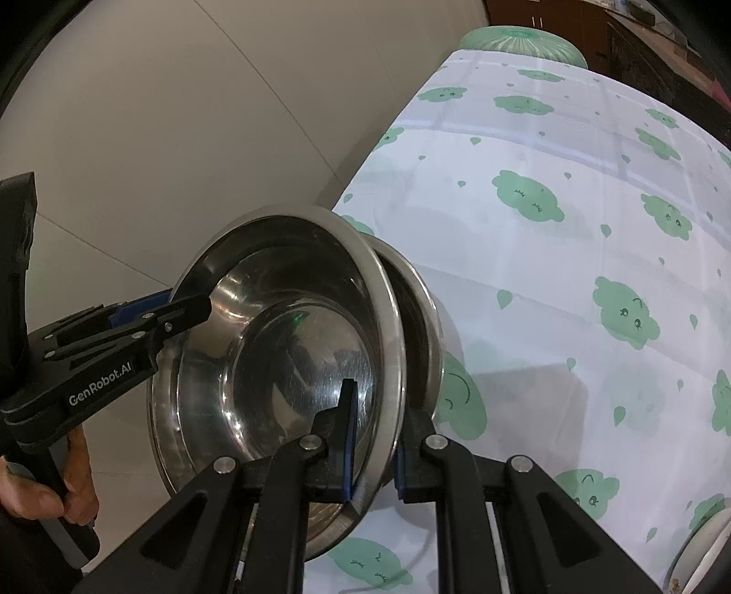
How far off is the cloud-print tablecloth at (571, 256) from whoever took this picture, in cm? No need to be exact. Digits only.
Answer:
17
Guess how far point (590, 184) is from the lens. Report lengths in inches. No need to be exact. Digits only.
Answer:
7
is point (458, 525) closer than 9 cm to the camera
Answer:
Yep
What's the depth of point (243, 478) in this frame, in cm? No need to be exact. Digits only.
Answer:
6
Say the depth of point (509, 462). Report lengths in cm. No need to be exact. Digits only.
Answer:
6
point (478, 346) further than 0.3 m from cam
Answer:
Nope
